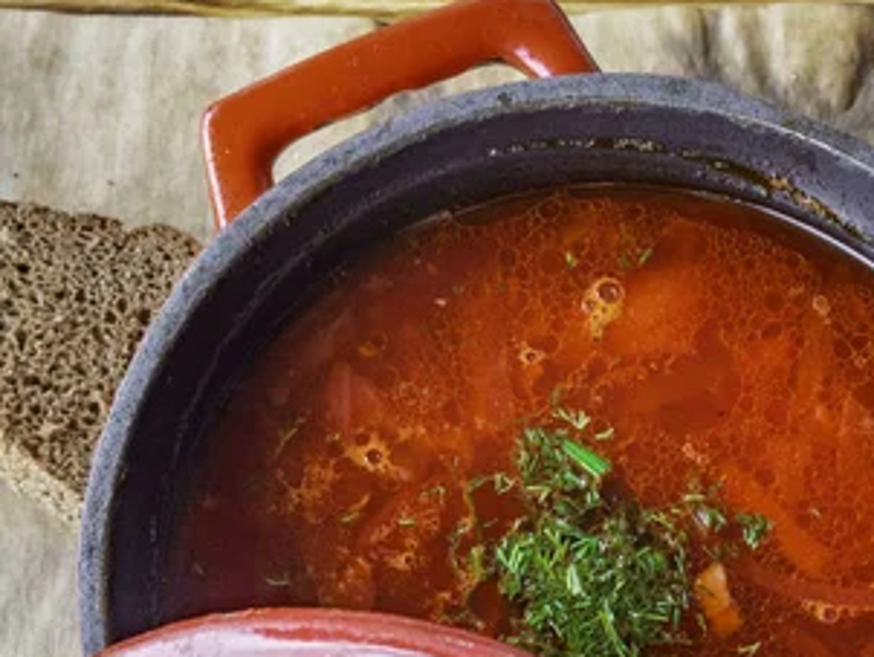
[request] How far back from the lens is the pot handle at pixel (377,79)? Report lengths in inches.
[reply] Somewhere near 19.3 in.
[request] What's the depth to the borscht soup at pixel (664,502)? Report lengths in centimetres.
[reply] The borscht soup at pixel (664,502) sits about 47.5 cm away.
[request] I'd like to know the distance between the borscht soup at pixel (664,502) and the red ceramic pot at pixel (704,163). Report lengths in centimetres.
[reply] The distance is about 6.1 cm.
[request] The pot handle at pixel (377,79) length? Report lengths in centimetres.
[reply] I'd say 6.9 cm.
